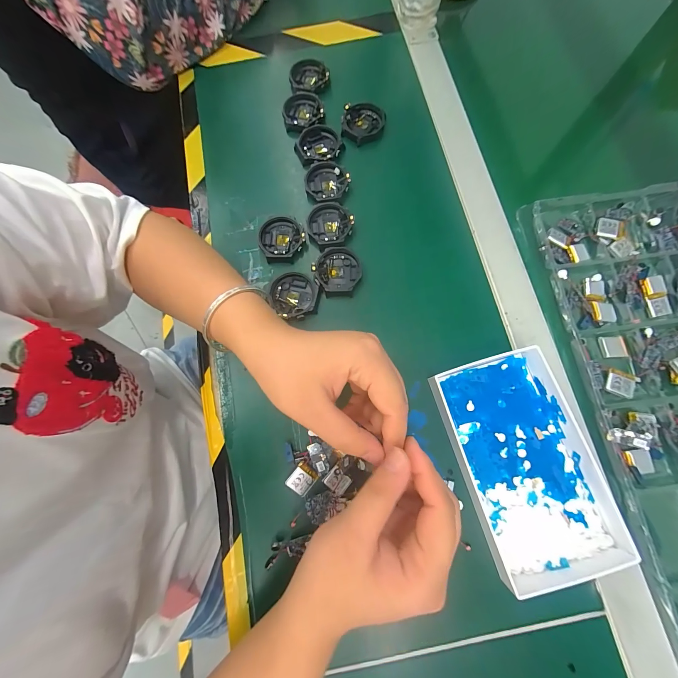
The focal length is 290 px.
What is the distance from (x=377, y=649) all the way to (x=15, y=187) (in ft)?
1.968

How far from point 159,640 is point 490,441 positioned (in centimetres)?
43.0

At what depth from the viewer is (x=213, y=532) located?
357mm

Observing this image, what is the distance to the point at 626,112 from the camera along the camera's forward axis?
0.558 meters

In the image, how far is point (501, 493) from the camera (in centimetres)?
25.1

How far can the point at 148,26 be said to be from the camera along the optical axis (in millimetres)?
325

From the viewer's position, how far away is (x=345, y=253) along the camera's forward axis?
0.310m

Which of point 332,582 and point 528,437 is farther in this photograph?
point 528,437

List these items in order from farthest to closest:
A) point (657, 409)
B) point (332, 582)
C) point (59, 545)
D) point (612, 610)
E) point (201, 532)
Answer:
point (201, 532), point (657, 409), point (612, 610), point (59, 545), point (332, 582)

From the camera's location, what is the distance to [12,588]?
0.163 m

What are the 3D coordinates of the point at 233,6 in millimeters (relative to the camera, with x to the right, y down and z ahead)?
(-137, -430, 377)

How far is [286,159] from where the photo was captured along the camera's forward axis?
0.345 meters

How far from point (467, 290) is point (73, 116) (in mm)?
685

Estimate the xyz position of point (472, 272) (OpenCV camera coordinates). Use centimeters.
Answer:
(14.3, -7.1, 31.2)

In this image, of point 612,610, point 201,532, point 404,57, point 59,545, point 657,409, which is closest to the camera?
point 59,545

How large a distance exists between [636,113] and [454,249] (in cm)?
58.2

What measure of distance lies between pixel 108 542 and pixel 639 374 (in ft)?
1.536

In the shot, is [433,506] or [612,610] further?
[612,610]

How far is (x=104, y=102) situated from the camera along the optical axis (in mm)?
437

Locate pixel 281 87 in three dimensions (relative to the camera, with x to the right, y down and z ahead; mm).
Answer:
(-79, -346, 400)

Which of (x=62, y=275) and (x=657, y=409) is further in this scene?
(x=657, y=409)

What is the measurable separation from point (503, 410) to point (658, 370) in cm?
15.4

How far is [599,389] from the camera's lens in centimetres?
27.3
